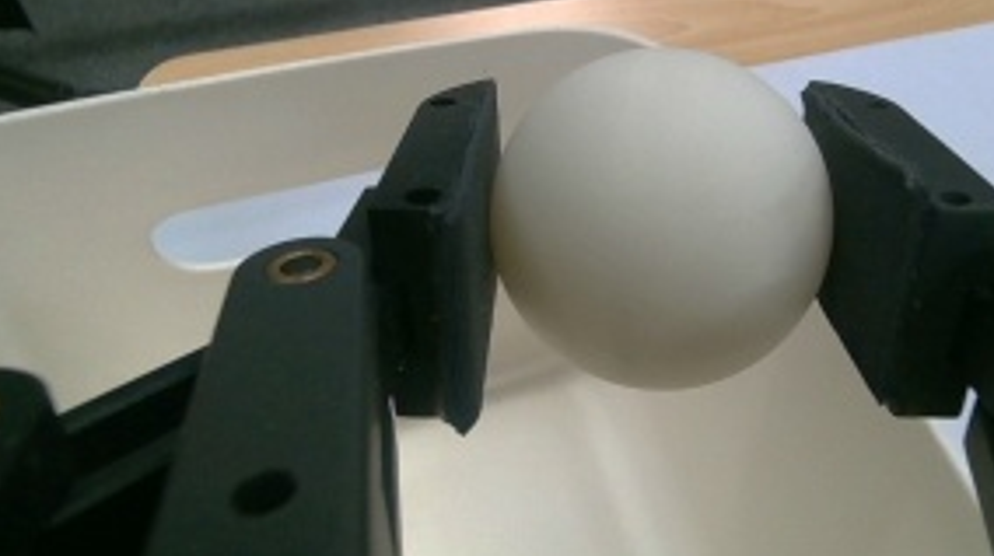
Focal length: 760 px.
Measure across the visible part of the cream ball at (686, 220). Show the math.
True size ~ 4.4 cm
Edge pixels: (495, 220), (831, 220)
Size in pixels = 831 - 495 = 336 px
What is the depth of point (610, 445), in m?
0.257
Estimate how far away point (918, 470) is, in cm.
13.0
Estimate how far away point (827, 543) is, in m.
0.165
